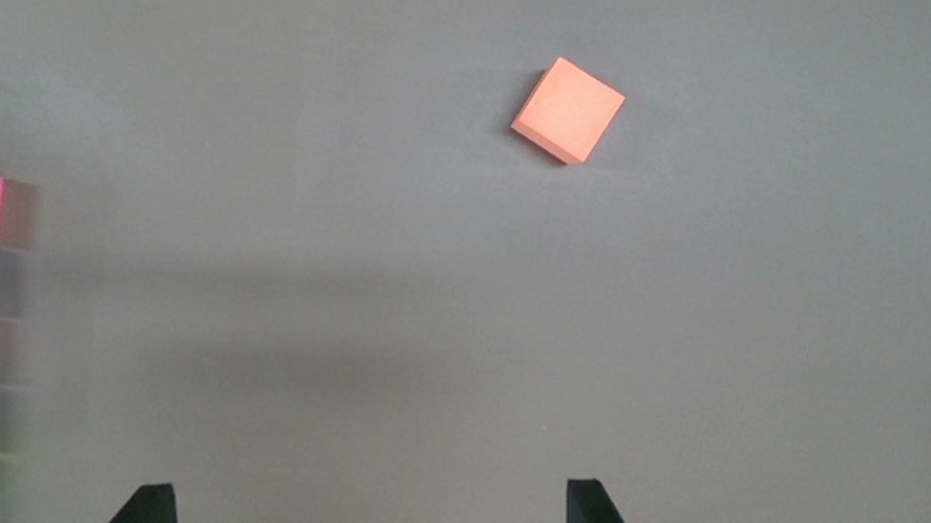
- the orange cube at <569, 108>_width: 0.063 metres.
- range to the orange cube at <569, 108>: 0.519 metres.
